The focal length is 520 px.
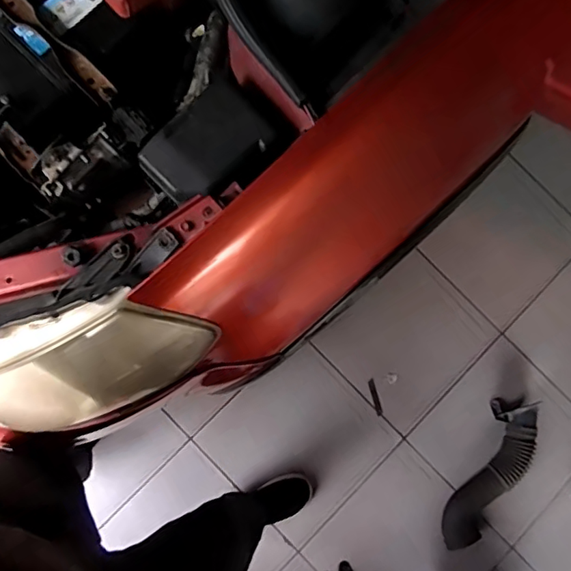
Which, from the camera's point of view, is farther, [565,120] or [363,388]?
[363,388]

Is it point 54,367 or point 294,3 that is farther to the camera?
point 54,367

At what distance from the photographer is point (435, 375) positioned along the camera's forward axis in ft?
4.564

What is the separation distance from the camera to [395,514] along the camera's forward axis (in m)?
1.346

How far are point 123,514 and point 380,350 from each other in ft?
2.571

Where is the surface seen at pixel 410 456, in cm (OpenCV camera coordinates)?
(33.1, 45.4, 137.2)

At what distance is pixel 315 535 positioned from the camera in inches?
53.25

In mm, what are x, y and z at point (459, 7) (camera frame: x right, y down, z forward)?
(173, -276, 514)

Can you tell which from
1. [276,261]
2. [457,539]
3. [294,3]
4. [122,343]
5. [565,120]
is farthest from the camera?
[457,539]

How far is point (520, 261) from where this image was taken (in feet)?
4.542

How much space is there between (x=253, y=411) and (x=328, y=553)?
414mm

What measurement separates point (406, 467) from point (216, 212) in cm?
105.7

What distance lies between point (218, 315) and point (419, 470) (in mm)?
922

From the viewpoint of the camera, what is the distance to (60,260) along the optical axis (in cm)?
59.7

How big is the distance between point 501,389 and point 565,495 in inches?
12.82

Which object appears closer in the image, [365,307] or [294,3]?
[294,3]

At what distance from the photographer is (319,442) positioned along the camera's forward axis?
1.372m

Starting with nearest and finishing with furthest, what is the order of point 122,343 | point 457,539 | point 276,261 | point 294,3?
1. point 294,3
2. point 122,343
3. point 276,261
4. point 457,539

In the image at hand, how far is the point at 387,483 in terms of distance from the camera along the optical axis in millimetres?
1362

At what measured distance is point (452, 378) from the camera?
1397 mm

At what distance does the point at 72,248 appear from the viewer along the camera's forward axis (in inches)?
23.29

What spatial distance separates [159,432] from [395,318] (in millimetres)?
692

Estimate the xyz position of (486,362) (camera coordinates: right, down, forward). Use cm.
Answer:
(55.0, 21.0, 141.3)
